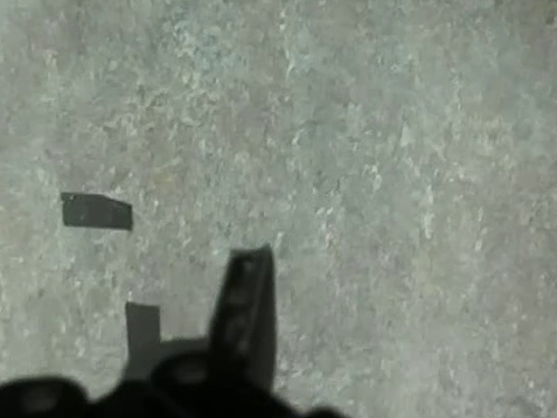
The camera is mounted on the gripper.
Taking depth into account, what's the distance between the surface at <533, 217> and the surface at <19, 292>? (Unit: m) 0.73
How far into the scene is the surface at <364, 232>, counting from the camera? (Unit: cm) 112
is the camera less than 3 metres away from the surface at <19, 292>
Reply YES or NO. YES
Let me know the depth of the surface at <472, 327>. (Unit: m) 1.14
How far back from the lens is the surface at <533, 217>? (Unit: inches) 42
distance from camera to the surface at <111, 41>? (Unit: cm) 110
